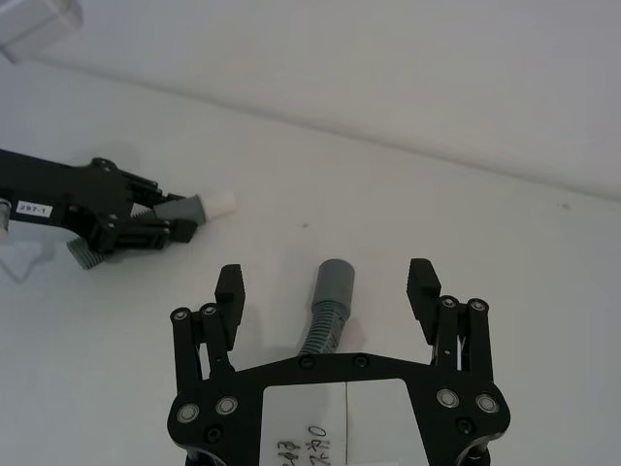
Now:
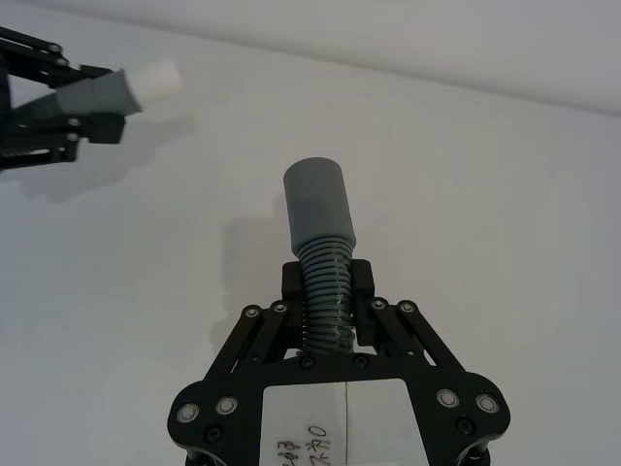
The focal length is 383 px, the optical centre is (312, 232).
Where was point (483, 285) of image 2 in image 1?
hidden
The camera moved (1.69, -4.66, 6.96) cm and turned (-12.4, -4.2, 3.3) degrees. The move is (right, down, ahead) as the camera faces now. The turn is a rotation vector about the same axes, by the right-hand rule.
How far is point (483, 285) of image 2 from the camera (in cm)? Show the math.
Same point in image 1: hidden, so can't triangulate
Depth by eye ~ 25.8 cm
